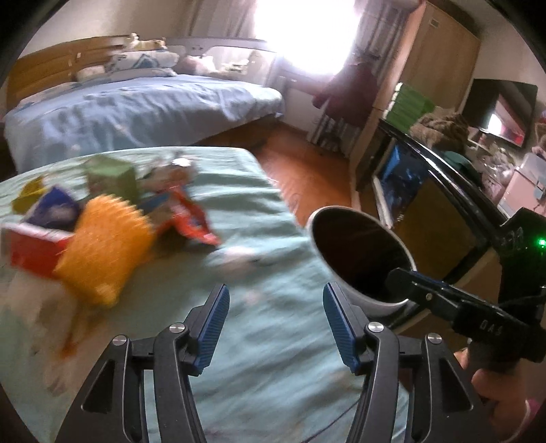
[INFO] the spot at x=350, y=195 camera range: 161.9 cm
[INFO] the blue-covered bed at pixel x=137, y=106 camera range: 41.3 cm
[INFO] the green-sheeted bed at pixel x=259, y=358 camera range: 14.3 cm
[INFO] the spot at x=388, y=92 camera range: 131.2 cm
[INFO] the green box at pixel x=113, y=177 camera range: 17.5 cm
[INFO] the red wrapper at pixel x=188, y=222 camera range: 18.5 cm
